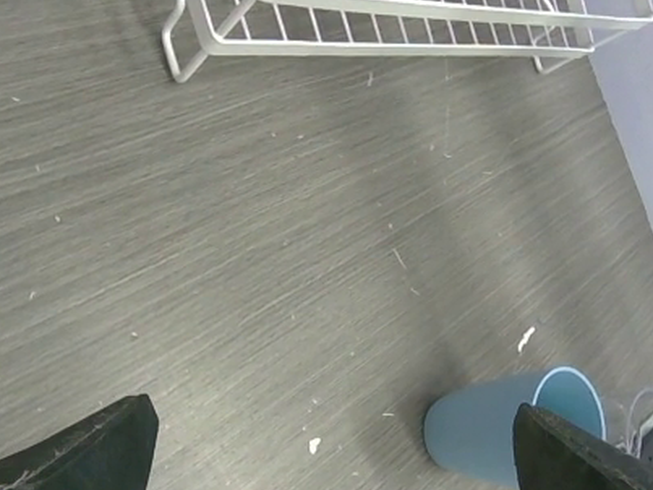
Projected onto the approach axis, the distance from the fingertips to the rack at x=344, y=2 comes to 25.1 cm.
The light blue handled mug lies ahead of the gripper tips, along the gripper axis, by 13.1 cm.
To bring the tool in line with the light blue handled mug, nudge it right.
